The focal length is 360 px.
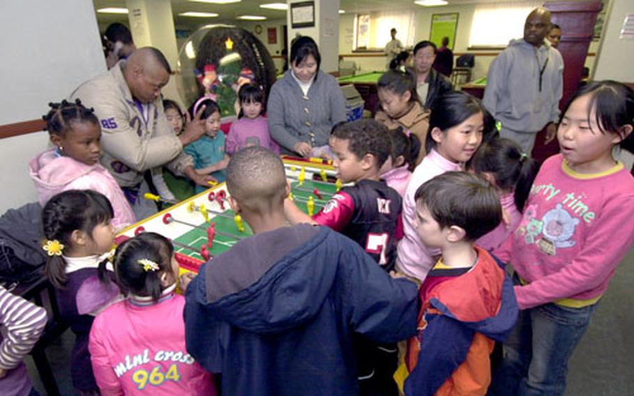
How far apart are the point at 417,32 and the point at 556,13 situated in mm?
8383

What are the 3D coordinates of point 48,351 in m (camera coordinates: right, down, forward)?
(-1.58, 0.90, 2.10)

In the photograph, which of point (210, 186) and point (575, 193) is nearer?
point (575, 193)

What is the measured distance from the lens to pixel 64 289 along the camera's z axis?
1.25 meters

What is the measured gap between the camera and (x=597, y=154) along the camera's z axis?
1.16 metres

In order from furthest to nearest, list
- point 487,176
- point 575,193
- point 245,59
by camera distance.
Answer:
point 245,59 → point 487,176 → point 575,193

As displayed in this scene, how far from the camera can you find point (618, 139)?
3.75 feet

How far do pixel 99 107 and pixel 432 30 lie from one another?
38.4 ft

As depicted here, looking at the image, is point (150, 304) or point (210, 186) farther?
point (210, 186)

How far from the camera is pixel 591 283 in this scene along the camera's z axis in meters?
1.17

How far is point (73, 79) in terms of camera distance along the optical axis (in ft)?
7.82

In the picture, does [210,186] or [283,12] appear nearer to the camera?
[210,186]

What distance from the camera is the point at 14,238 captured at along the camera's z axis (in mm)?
1678

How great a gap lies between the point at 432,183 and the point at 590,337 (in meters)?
1.82

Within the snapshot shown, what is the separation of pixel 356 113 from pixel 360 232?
4172 millimetres

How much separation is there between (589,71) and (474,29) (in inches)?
217

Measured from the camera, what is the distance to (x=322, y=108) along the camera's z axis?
8.93 ft

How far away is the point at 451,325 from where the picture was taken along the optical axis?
95cm

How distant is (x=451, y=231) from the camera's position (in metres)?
1.05

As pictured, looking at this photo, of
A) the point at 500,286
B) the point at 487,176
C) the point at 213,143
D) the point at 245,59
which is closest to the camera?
the point at 500,286

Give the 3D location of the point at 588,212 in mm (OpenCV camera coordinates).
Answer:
(891, 49, 1168)

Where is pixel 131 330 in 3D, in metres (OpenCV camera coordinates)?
(-0.57, 0.41, 1.10)

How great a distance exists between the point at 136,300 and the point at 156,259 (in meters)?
0.14
